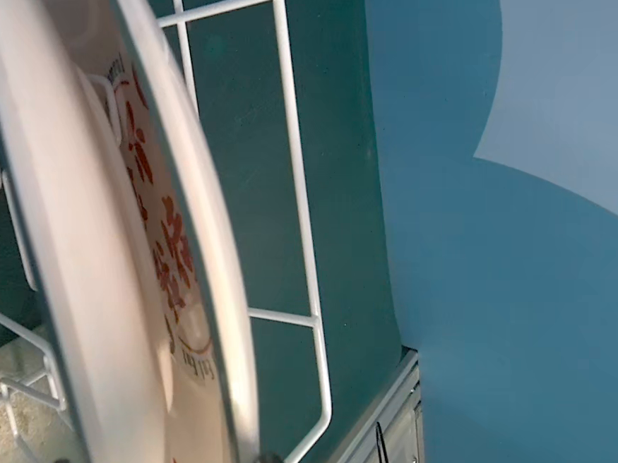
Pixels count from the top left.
point (370, 257) camera range: 0.572 m
distance from camera to point (208, 279): 0.078 m
Distance (point (17, 449), point (572, 58)): 0.530 m
estimated depth of point (501, 348): 0.650 m
